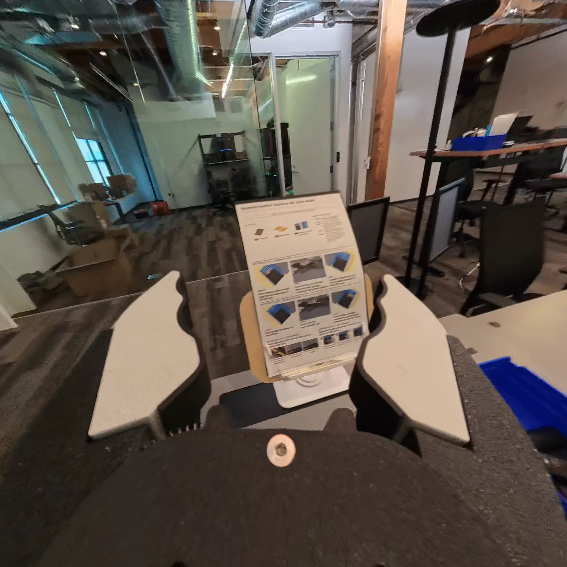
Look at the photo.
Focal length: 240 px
Are the camera and the spot at 180,6 separated by more than 1.5m? Format: JSON
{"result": true}
Report the depth value at the spot at 179,335. Use m. Format: JSON
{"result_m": 0.08}
Which is farther from the spot the photo was taken from, the spot at 323,556 or the spot at 328,295? Format: JSON
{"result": "spot at 328,295"}
What is the distance between the camera and the spot at 2,278, in m? Format: JSON
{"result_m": 2.46}
